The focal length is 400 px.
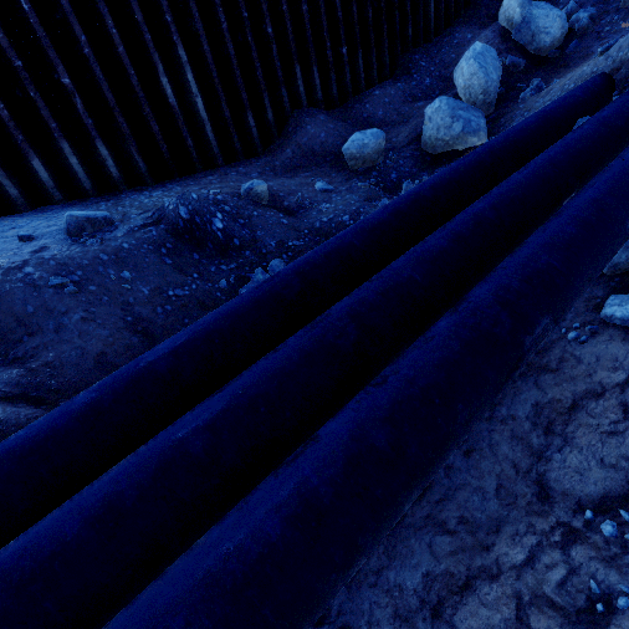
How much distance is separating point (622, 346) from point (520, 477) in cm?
168

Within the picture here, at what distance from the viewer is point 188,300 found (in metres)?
5.26

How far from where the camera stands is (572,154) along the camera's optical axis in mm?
4548

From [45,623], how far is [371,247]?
343 cm

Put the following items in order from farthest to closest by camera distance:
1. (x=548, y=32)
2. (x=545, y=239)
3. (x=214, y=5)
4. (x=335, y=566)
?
(x=548, y=32), (x=214, y=5), (x=545, y=239), (x=335, y=566)

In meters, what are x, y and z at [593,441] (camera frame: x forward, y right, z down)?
(3.31, 2.51, 1.15)

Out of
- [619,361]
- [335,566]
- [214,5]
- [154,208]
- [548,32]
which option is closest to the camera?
[335,566]

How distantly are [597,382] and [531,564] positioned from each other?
5.94 ft

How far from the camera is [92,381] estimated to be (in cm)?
432

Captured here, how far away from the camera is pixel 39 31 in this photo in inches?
248

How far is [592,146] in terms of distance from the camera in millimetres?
4727

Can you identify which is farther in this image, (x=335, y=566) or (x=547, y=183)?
(x=547, y=183)

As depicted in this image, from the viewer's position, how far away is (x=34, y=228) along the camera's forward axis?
594cm

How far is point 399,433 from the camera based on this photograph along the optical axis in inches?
83.6

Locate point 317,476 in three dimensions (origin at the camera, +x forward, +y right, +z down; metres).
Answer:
(1.98, 0.02, 0.83)

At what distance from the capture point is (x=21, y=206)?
6808 mm

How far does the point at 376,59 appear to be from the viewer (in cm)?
1057

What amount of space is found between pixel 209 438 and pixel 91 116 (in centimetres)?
681

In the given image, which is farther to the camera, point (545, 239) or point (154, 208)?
point (154, 208)

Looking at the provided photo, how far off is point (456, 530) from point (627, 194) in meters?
3.53

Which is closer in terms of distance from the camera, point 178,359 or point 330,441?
point 330,441

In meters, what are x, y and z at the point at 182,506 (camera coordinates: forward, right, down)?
(2.20, -0.72, 1.06)

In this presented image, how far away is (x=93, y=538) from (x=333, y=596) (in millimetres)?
1239
